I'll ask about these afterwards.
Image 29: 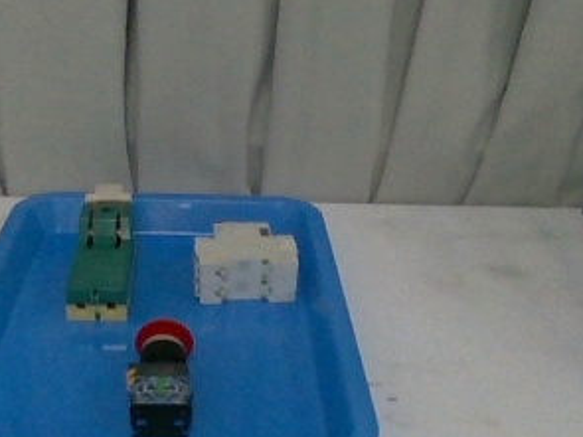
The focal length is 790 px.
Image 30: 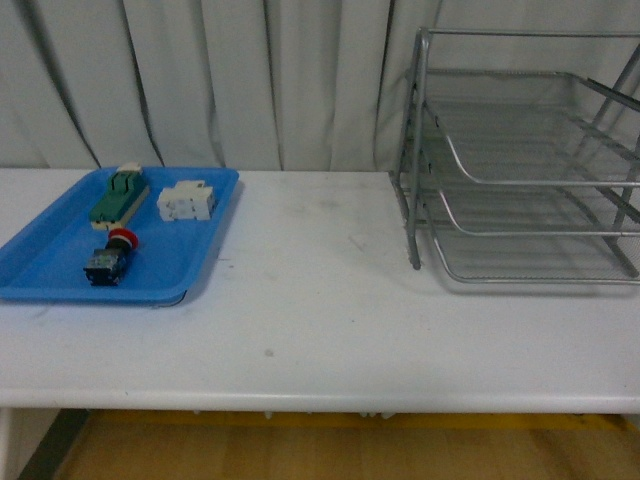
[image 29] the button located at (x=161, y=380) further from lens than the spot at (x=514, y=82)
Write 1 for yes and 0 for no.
0
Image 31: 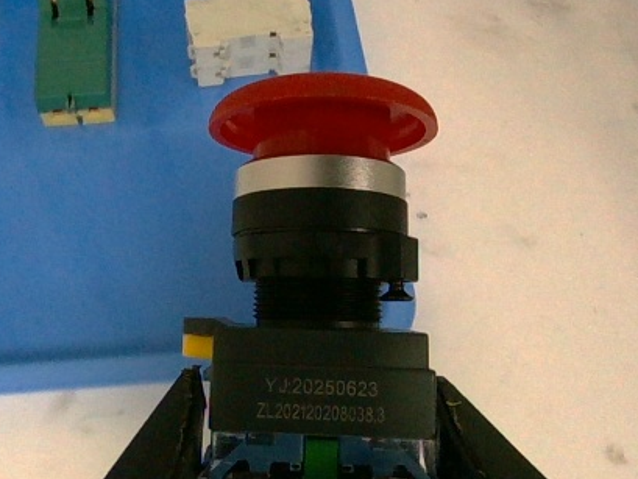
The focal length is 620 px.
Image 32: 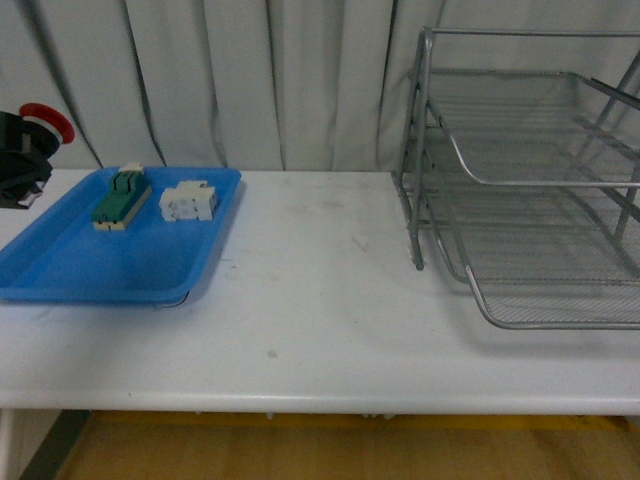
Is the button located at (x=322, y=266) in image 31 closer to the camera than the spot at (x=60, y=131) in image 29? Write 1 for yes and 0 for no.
1
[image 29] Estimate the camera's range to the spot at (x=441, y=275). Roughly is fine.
660 millimetres
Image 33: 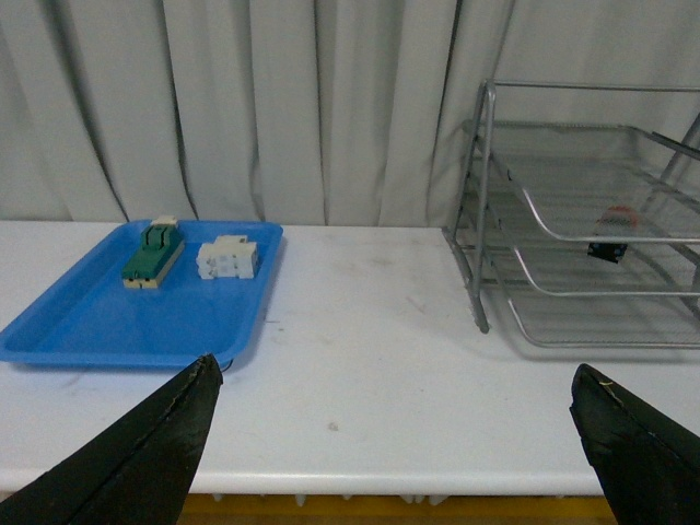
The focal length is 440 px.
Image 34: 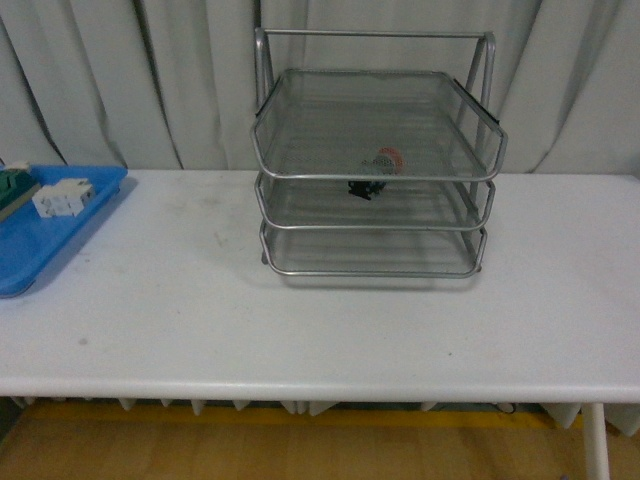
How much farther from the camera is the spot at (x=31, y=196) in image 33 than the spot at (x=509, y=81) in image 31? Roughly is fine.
309 millimetres
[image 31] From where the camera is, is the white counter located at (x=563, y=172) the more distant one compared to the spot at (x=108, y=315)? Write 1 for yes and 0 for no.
1
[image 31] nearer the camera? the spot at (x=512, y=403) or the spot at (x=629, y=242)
The spot at (x=512, y=403)
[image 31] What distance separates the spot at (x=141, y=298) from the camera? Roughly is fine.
320 millimetres
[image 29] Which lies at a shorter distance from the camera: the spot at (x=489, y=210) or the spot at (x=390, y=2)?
The spot at (x=390, y=2)
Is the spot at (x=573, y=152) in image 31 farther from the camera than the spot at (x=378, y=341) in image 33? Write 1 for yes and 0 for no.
0
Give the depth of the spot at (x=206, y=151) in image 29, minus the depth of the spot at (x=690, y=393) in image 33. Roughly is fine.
274 millimetres
